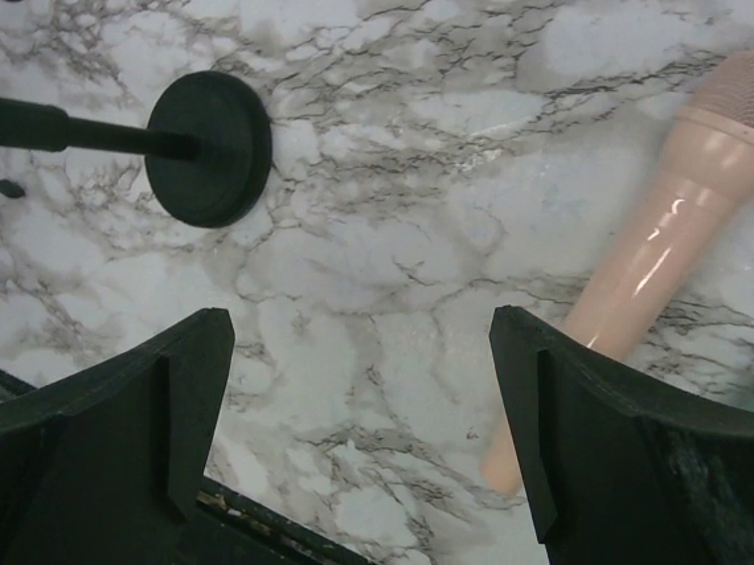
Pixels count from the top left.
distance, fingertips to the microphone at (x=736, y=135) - 6.4 in
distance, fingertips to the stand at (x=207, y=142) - 9.9 in
